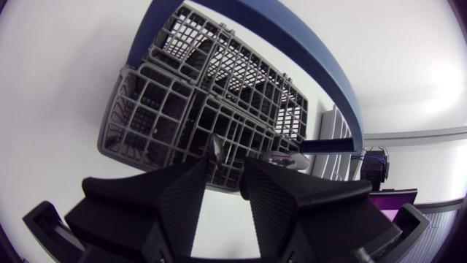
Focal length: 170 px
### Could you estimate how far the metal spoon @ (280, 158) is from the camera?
15.3cm

